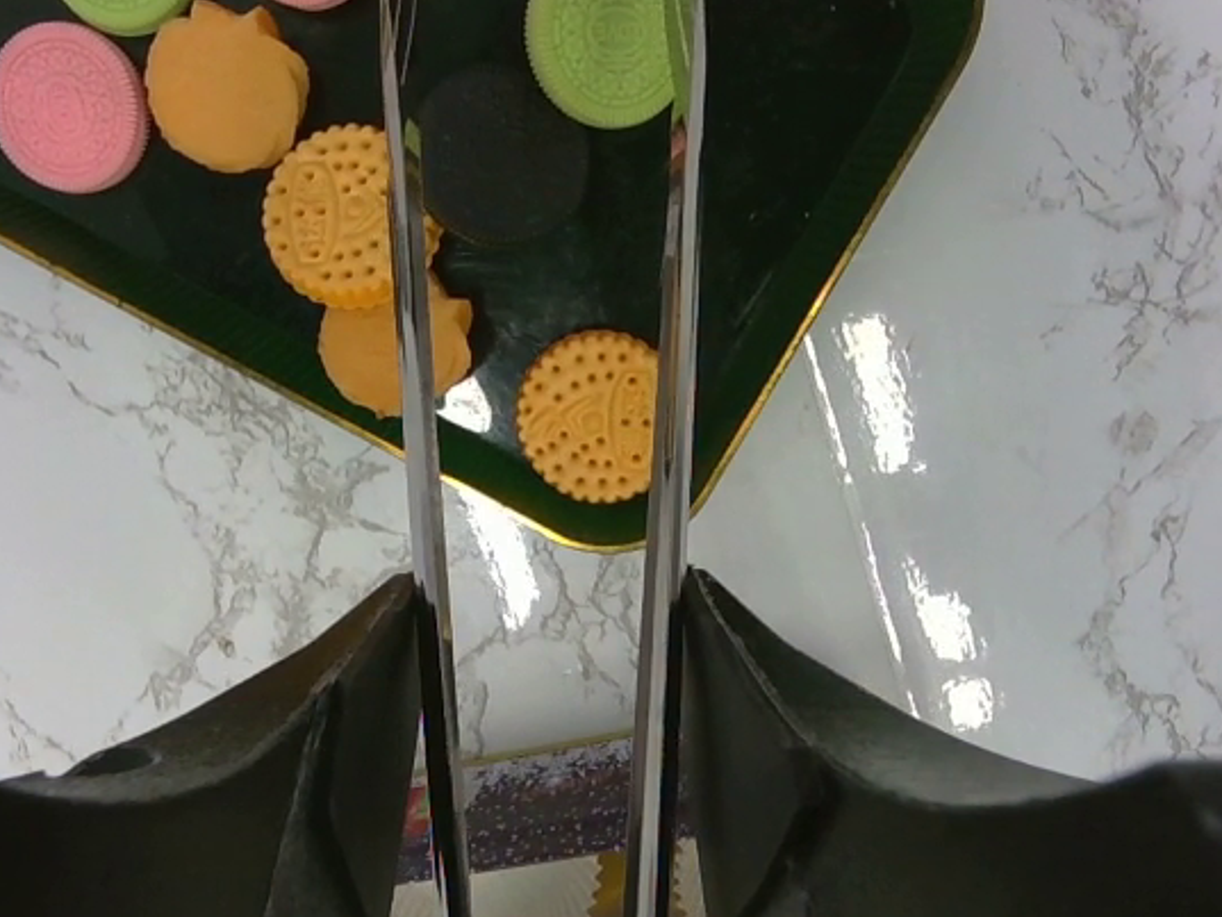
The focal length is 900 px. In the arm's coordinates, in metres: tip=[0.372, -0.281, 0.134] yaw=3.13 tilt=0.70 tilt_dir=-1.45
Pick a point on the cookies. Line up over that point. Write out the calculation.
Cookies: pixel (585, 415)
Going straight down, the gripper lands at: (590, 478)
Offset right in the image: about -0.001 m
Offset up in the image: about 0.017 m
Image right, in the arm's axes = (cos(yaw), sin(yaw)) = (cos(3.13), sin(3.13)) = (-1.000, 0.012)
Image up, in the arm's axes = (-sin(yaw), cos(yaw)) = (-0.012, -1.000)
Move = offset right * image right + offset up * image up = -0.001 * (-1.000, 0.012) + 0.017 * (-0.012, -1.000) = (0.001, -0.017) m
New position = tip + move = (0.372, -0.281) + (0.001, -0.017) = (0.373, -0.298) m
Length of the move = sqrt(0.001^2 + (-0.017)^2) = 0.017 m
Lined up already (within 0.02 m)? 0.017 < 0.02, so yes
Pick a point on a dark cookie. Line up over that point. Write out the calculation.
Dark cookie: pixel (501, 151)
Going straight down, the gripper lands at: (590, 478)
Offset right in the image: about -0.022 m
Offset up in the image: about 0.085 m
Image right, in the arm's axes = (cos(yaw), sin(yaw)) = (cos(3.13), sin(3.13)) = (-1.000, 0.012)
Image up, in the arm's axes = (-sin(yaw), cos(yaw)) = (-0.012, -1.000)
Move = offset right * image right + offset up * image up = -0.022 * (-1.000, 0.012) + 0.085 * (-0.012, -1.000) = (0.021, -0.085) m
New position = tip + move = (0.372, -0.281) + (0.021, -0.085) = (0.393, -0.366) m
Length of the move = sqrt(0.021^2 + (-0.085)^2) = 0.088 m
Lined up already (within 0.02 m)? 0.088 >= 0.02, so no
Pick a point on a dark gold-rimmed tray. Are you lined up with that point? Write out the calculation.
Dark gold-rimmed tray: pixel (840, 203)
Going straight down, the gripper lands at: (590, 478)
Offset right in the image: about 0.065 m
Offset up in the image: about 0.073 m
Image right, in the arm's axes = (cos(yaw), sin(yaw)) = (cos(3.13), sin(3.13)) = (-1.000, 0.012)
Image up, in the arm's axes = (-sin(yaw), cos(yaw)) = (-0.012, -1.000)
Move = offset right * image right + offset up * image up = 0.065 * (-1.000, 0.012) + 0.073 * (-0.012, -1.000) = (-0.066, -0.072) m
New position = tip + move = (0.372, -0.281) + (-0.066, -0.072) = (0.306, -0.353) m
Length of the move = sqrt((-0.066)^2 + (-0.072)^2) = 0.098 m
Lined up (within 0.02 m)? 0.098 >= 0.02, so no
